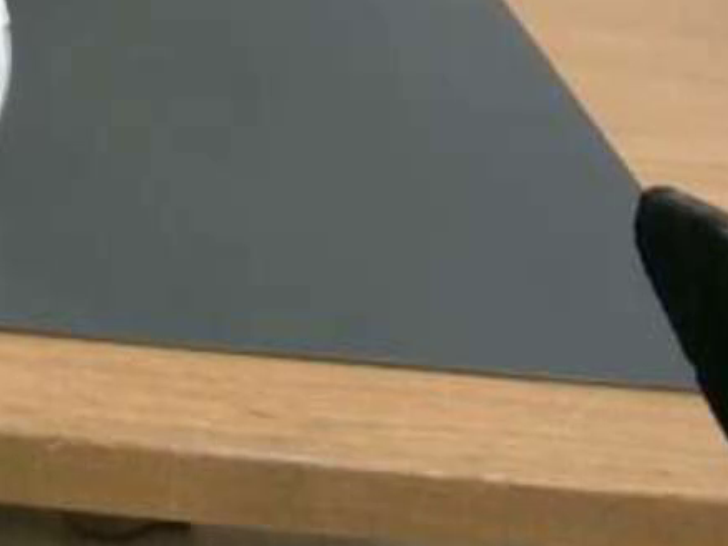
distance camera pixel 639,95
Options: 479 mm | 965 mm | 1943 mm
479 mm
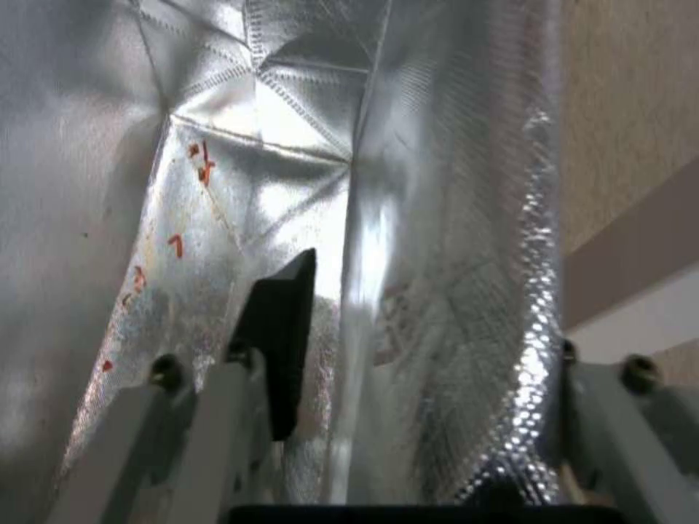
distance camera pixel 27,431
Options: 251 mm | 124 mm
251 mm
